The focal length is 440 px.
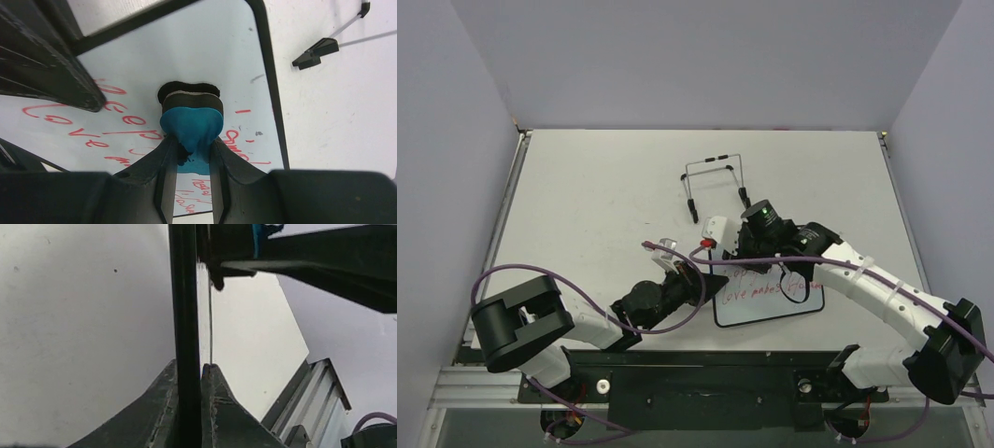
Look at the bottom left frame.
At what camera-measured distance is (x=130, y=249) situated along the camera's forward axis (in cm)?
36.9

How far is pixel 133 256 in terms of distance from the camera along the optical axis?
36.9 centimetres

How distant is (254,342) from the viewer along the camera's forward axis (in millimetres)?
510

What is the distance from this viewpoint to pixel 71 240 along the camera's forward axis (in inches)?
12.34

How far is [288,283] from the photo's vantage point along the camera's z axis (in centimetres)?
67.1

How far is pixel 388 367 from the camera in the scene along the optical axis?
66.0cm

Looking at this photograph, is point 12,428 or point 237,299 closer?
point 12,428

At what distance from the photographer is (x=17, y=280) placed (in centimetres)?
26.4

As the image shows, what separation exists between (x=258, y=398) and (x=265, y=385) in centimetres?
2.9

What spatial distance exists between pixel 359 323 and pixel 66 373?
0.508m

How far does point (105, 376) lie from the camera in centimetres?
29.8

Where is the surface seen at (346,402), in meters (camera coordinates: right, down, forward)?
(0.239, 0.106, 0.701)

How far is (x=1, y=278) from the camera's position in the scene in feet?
0.835

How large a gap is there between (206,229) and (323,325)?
57.8 centimetres

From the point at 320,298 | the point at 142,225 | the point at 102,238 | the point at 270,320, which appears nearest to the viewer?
the point at 102,238

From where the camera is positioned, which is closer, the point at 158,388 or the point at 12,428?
the point at 158,388

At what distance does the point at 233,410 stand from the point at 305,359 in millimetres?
565

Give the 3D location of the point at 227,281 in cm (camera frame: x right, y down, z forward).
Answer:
(3.4, -6.2, 50.2)

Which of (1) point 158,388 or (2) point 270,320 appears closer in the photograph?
(1) point 158,388

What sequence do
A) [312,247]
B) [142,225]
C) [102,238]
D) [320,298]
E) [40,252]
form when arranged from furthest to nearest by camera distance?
1. [320,298]
2. [142,225]
3. [102,238]
4. [40,252]
5. [312,247]

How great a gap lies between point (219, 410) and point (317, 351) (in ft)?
2.060

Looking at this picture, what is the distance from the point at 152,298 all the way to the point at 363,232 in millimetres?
254

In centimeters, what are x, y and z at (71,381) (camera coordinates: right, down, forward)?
(-7.8, 2.8, 27.3)
